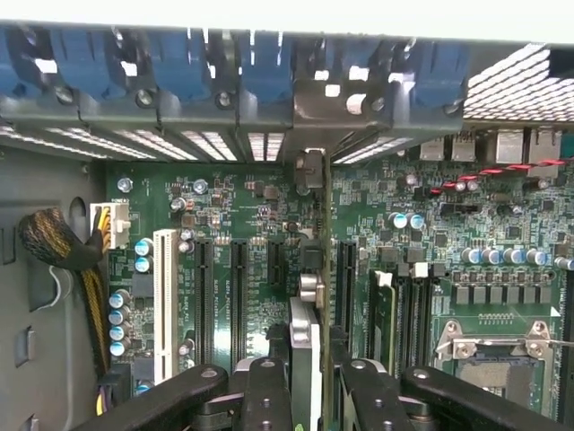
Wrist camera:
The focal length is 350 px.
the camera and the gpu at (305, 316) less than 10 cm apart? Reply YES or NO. NO
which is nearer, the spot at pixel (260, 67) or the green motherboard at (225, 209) The spot at pixel (260, 67)
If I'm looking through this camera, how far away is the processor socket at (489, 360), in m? About 0.216 m
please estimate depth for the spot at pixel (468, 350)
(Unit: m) About 0.212 m
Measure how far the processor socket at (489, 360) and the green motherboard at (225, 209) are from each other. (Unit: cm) About 18.6 cm
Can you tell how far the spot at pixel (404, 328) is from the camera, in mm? About 212 mm
